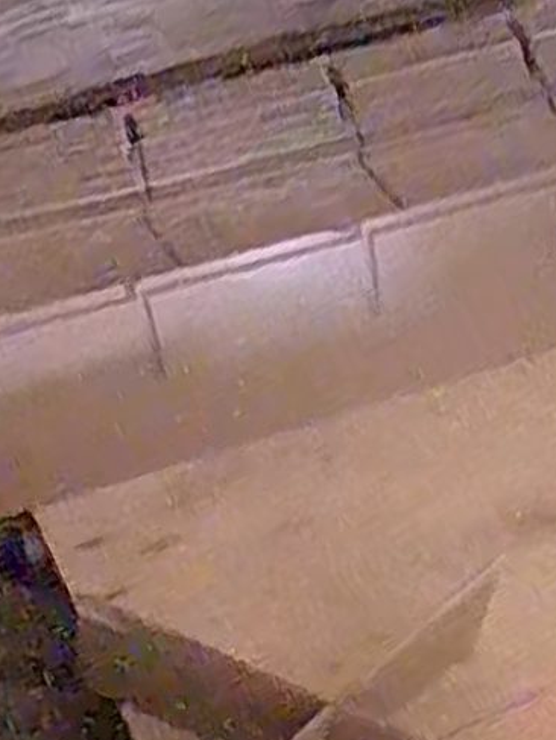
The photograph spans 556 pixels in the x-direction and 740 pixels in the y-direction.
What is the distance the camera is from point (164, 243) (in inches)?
24.07

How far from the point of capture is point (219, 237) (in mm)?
618

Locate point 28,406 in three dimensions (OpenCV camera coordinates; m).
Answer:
(-0.134, 0.020, 0.611)

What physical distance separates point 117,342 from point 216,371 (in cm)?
6.0

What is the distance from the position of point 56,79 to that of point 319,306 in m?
0.191

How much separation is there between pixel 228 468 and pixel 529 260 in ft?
0.694

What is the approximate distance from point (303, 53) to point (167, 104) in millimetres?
90

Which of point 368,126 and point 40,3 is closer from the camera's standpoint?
point 40,3

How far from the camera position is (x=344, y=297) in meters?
0.642

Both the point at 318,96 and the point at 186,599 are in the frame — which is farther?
the point at 318,96

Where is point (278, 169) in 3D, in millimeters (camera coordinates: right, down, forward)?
(0, -110, 652)

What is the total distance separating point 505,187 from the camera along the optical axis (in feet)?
2.133

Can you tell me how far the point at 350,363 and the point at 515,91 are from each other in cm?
18.7

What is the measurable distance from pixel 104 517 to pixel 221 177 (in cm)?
20.0

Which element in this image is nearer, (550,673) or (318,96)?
(550,673)

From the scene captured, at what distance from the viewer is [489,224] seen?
65.5 centimetres

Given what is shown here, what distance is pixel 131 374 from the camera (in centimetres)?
62.5

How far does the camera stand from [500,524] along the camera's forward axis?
649 millimetres

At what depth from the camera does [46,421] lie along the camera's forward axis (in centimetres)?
61.8

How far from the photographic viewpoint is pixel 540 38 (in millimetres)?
710

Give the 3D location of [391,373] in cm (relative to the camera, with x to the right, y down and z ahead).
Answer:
(6.6, 0.2, 67.3)
